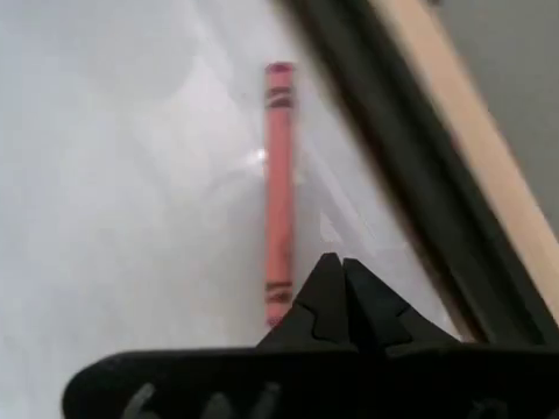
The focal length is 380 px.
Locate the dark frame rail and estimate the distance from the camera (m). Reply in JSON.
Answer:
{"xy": [418, 175], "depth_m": 0.117}

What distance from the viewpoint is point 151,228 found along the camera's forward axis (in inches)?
5.08

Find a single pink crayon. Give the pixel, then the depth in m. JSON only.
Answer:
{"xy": [276, 185], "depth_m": 0.125}

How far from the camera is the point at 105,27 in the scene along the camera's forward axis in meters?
0.138

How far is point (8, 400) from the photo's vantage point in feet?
0.409

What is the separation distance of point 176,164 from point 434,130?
8.7 cm

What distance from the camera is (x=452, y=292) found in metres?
0.119

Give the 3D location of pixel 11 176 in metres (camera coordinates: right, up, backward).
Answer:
(-0.091, 0.011, -0.134)

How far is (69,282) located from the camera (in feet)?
0.421

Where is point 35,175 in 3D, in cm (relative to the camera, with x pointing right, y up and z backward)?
(-8.3, 1.2, -13.3)

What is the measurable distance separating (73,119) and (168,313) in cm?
7.5

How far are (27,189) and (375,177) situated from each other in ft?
0.388

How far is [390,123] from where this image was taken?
0.390 ft

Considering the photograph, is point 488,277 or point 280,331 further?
point 488,277

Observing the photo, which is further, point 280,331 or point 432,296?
point 432,296

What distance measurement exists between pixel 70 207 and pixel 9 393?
0.062 m

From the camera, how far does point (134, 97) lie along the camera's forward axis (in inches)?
5.34

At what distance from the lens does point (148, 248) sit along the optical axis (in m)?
0.128

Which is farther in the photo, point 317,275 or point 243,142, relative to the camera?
point 243,142
